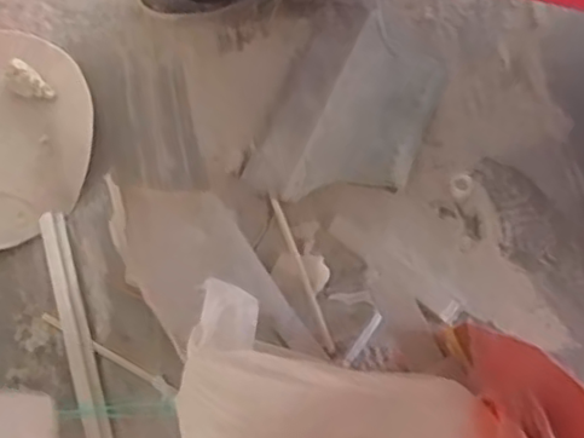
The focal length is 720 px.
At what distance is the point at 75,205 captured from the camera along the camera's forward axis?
57.6 centimetres

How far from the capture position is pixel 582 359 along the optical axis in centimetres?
58.8

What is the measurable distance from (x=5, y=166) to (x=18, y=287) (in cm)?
11.1

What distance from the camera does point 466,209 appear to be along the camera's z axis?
0.60 meters

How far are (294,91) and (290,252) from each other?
0.15 metres

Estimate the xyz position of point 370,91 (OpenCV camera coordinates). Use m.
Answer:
(0.065, -0.106, 0.626)

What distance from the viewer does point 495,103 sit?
640 millimetres

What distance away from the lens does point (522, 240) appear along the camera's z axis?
0.59 m

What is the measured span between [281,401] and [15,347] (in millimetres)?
257

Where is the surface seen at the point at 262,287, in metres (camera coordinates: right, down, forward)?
(-0.021, 0.048, 0.504)

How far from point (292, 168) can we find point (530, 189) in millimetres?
196

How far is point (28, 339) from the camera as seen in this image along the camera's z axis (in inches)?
21.09

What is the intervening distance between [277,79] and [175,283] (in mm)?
233

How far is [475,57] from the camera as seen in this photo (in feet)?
2.14

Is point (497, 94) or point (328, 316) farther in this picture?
point (497, 94)

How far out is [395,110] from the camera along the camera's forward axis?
0.61 m

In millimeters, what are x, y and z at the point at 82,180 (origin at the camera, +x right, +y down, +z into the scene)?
(-172, -31, 582)

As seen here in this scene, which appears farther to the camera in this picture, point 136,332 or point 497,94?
point 497,94

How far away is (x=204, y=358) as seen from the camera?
409 mm

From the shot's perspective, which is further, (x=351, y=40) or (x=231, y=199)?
(x=351, y=40)

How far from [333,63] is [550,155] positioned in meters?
0.20
